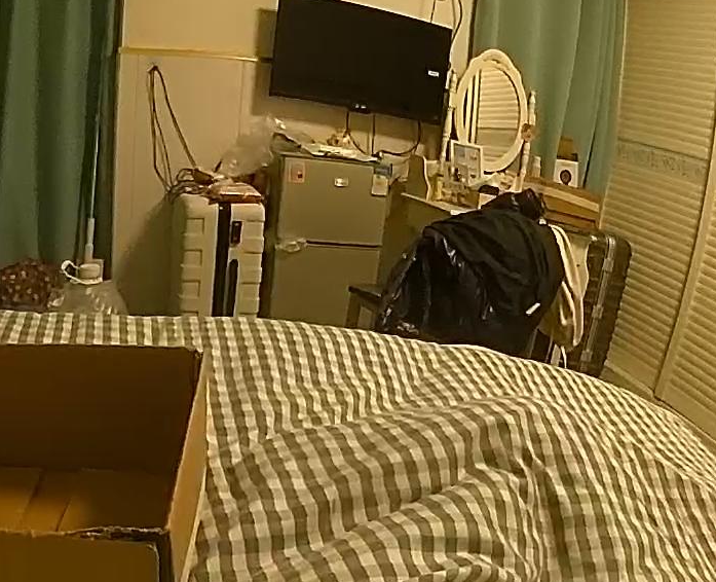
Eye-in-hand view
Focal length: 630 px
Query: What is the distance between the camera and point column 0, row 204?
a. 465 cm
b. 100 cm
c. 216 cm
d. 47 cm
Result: c
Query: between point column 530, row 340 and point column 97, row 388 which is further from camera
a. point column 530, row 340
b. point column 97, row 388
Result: a
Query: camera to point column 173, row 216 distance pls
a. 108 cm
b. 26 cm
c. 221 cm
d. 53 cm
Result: c
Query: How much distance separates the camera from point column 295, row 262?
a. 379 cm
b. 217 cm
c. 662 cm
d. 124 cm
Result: b
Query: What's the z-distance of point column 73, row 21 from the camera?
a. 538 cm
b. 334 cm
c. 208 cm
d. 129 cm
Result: c
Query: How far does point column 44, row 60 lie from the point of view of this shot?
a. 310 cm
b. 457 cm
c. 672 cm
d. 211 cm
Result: d
